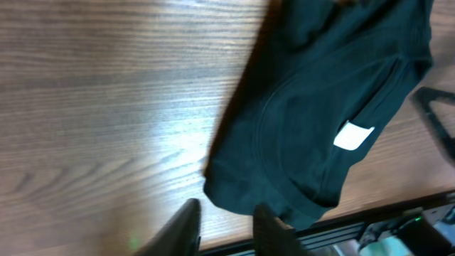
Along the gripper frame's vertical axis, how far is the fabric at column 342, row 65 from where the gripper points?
Up: 1.5 in
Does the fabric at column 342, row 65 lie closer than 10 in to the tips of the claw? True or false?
True
